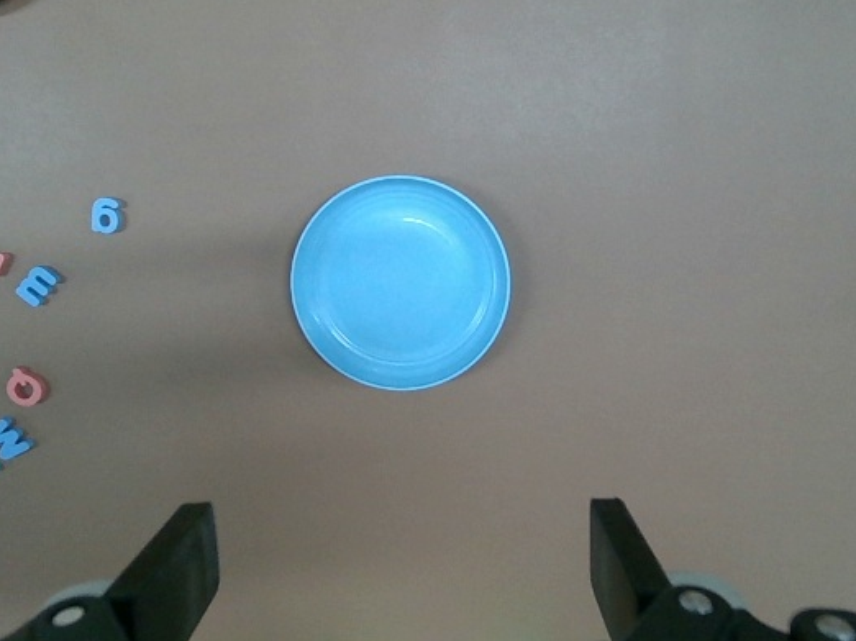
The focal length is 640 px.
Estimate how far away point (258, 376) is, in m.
0.610
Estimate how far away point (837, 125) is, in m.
0.572
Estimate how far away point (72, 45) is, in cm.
55.0
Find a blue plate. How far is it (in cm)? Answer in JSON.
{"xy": [400, 282], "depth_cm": 59.0}
